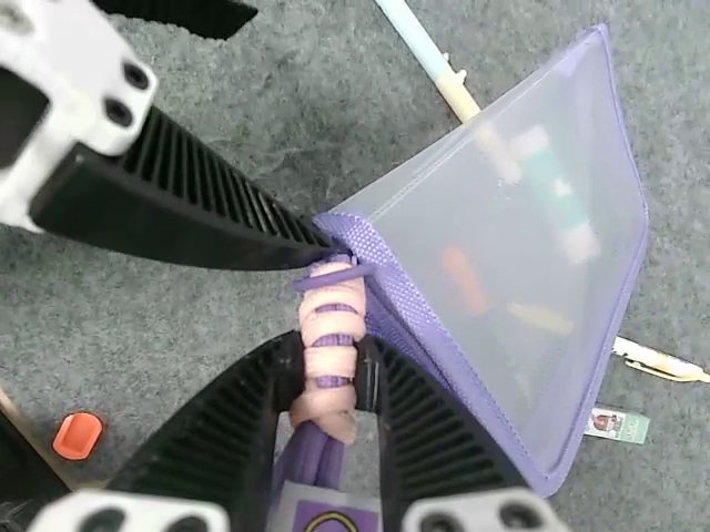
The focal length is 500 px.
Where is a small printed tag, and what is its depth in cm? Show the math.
Pixel: (617, 425)
Endpoints: (614, 440), (620, 412)
Size in the image = √((620 - 614)² + (440 - 412)²) = 29 px
Real size ≈ 1.6 cm
Distance = focal length × real size / size in the image = 500 × 1.6 / 29 = 27.6 cm
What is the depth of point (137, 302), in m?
0.254
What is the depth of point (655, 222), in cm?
31.0
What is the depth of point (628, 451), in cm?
30.6
